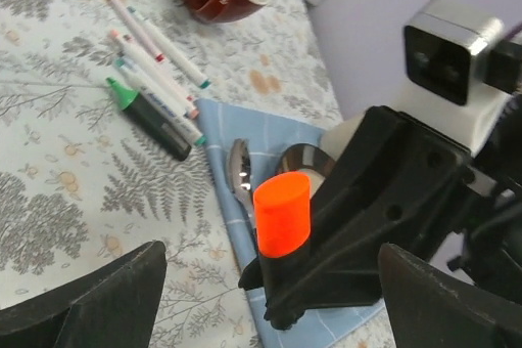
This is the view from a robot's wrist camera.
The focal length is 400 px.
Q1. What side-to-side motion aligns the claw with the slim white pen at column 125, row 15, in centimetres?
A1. Left: 15 cm

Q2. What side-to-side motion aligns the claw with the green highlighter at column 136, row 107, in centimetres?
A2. Left: 12 cm

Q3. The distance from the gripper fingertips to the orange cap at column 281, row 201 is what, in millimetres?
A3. Roughly 22 mm

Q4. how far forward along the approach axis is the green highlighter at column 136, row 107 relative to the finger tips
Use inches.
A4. Roughly 8 in

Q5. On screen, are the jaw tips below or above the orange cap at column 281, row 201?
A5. Below

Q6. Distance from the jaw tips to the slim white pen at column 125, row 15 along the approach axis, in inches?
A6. Roughly 12 in

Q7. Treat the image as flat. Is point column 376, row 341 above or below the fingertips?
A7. Below

